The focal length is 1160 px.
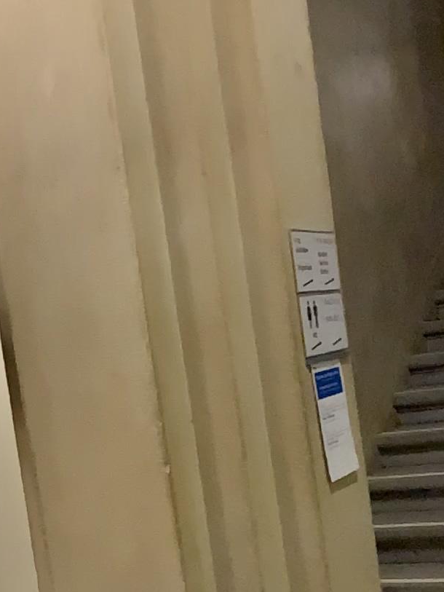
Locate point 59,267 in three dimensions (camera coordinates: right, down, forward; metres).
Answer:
(-0.53, -0.09, 3.80)

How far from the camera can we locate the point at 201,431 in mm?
3785

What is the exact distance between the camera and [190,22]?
389 centimetres

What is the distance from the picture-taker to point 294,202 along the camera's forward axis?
4.04 meters

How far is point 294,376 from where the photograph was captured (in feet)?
12.7

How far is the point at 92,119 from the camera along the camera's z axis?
12.3 feet

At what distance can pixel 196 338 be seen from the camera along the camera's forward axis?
380cm

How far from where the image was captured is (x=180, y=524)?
375 cm

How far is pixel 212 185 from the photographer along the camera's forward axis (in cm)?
387

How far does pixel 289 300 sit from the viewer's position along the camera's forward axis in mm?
3901

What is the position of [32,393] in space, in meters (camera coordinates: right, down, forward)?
(-0.64, 0.33, 3.87)
